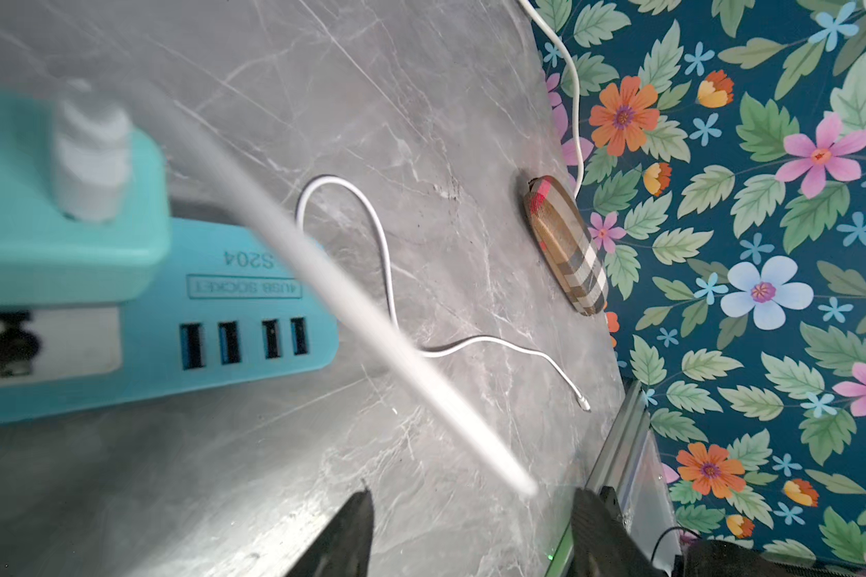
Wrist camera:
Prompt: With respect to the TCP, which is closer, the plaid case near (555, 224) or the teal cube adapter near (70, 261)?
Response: teal cube adapter

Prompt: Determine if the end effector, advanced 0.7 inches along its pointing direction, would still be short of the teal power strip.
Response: yes

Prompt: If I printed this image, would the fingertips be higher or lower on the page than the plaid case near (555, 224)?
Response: lower

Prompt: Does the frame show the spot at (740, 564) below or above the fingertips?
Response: below

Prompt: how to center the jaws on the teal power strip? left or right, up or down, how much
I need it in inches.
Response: 3.2 to the left, 1.4 up

